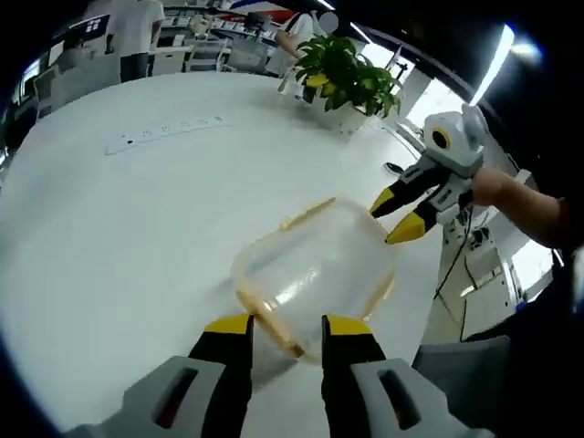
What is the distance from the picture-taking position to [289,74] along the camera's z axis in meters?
0.619

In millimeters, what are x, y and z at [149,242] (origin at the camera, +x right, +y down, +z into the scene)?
(-157, 19, 174)

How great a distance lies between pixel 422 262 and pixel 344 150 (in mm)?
369

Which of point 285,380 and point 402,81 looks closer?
point 285,380

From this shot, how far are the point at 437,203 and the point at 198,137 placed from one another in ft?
1.293

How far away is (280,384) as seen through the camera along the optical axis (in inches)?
5.51

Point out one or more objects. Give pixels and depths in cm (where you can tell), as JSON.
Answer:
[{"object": "potted green plant", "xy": [347, 78], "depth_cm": 42.3}, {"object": "clear plastic food container", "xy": [316, 269]}, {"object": "white round table", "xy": [119, 237]}, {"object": "white power strip", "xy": [165, 132], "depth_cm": 28.7}]

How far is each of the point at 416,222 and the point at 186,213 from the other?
0.266m

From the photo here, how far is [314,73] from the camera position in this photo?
44.1cm

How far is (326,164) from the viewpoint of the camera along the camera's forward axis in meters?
0.412

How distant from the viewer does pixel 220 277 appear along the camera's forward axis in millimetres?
187

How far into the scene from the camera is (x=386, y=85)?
1.327ft

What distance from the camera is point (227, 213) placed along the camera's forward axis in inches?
9.38

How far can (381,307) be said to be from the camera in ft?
0.776

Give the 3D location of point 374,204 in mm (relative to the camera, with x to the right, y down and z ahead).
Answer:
(110, -26, 233)

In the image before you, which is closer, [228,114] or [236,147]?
[236,147]

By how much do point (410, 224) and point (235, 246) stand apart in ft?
0.646

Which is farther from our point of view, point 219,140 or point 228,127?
point 228,127
